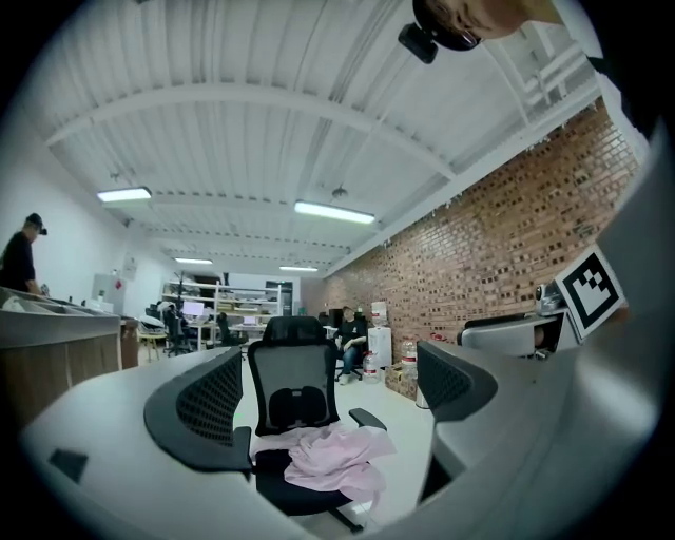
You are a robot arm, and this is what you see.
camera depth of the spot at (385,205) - 2.620 m
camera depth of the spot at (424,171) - 1.817 m
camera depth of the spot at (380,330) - 2.470 m
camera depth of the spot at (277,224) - 3.180 m
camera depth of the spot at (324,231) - 3.566 m
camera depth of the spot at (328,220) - 3.131 m
